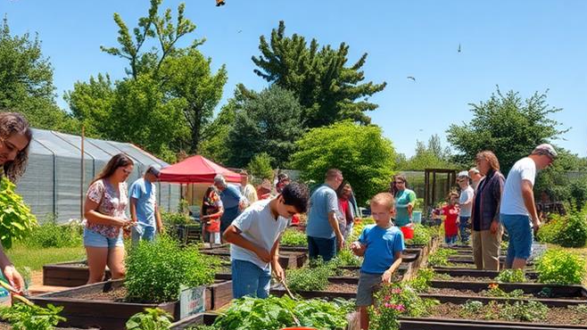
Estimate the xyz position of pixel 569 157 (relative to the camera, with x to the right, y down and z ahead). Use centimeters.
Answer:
(1233, -35, 2458)

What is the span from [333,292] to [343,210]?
173 inches

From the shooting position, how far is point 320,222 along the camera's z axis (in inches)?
316

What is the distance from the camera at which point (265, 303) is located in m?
4.17

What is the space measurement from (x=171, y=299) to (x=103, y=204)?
1.25m

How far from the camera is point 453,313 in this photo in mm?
5253

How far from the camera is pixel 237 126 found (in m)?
34.2

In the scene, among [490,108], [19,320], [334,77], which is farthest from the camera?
[334,77]

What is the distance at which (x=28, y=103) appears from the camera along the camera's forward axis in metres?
27.0

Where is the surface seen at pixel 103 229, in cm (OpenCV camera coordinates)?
(-204, 70, 619)

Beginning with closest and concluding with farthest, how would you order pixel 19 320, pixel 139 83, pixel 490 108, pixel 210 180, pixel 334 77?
pixel 19 320
pixel 210 180
pixel 490 108
pixel 139 83
pixel 334 77

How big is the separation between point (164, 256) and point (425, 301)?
2617 mm

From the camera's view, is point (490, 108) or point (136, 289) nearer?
point (136, 289)

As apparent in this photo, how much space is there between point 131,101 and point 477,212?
82.9 feet

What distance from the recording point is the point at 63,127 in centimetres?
3783

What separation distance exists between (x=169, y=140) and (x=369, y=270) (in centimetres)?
2867

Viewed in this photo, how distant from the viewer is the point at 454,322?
4.46 meters

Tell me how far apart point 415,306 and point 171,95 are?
36.7 m

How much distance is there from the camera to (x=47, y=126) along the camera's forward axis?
99.9 ft

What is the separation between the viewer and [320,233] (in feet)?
26.5

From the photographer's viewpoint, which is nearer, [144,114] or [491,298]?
[491,298]

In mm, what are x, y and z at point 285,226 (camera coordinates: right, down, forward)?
(-70, 525, 4823)

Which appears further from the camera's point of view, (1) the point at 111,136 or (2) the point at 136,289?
(1) the point at 111,136
